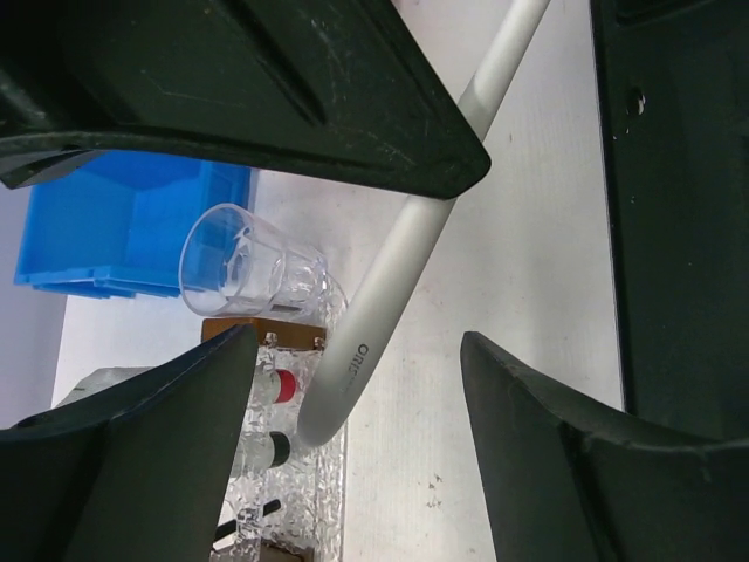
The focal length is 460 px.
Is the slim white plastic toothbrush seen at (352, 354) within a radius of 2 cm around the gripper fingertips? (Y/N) N
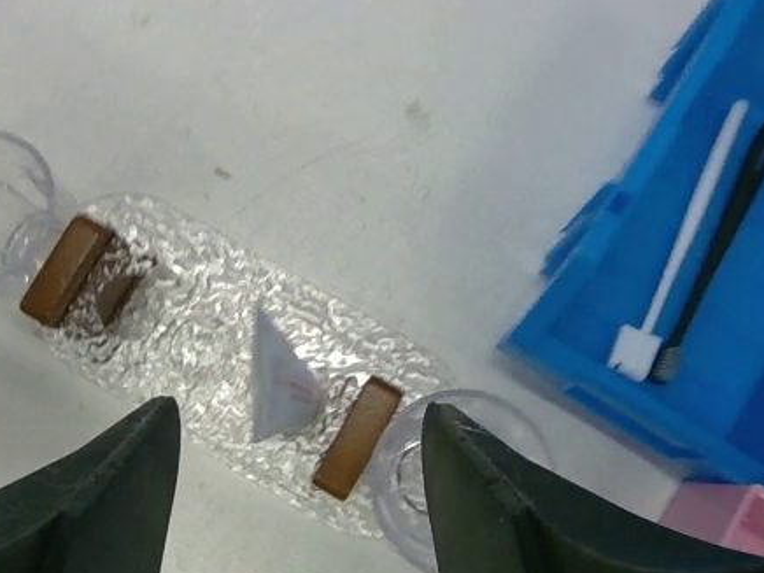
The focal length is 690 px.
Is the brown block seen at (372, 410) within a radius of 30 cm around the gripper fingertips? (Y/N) Y
